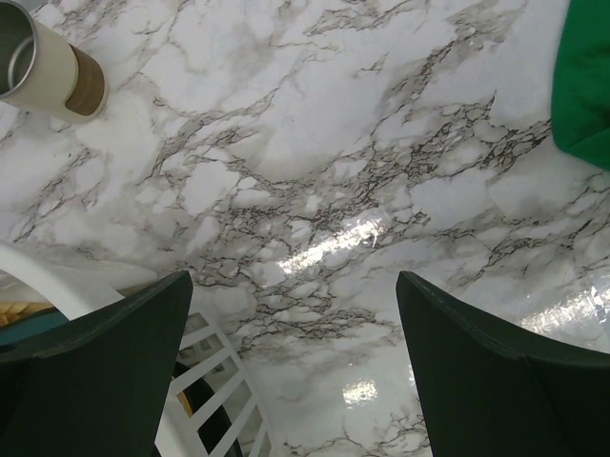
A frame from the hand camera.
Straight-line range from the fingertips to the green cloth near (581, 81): 27.1 cm.
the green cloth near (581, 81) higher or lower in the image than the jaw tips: Higher.
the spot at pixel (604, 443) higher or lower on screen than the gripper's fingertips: Lower.
